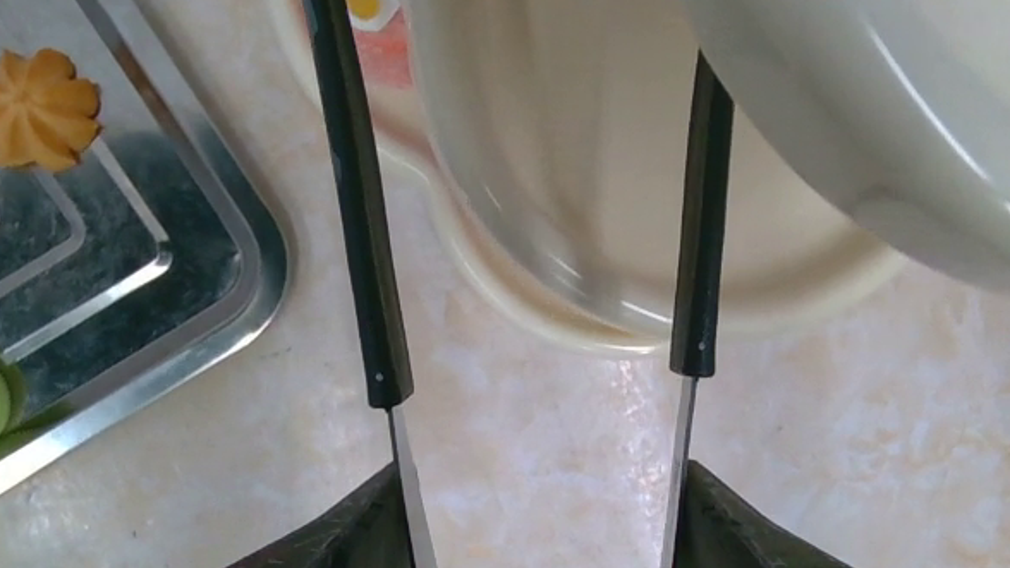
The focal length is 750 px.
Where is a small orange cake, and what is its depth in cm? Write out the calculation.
Position in the image: (36, 107)
Edge pixels: (32, 57), (32, 163)
Span in pixels = 163 - 57 = 106 px
Real span ≈ 3.7 cm
Distance from the camera = focal length × real span / span in pixels = 750 × 3.7 / 106 = 26.2 cm
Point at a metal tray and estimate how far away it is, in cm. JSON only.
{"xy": [102, 270], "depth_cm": 28.3}
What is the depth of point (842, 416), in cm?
33.4
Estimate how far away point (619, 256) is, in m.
0.17
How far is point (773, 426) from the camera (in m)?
0.33
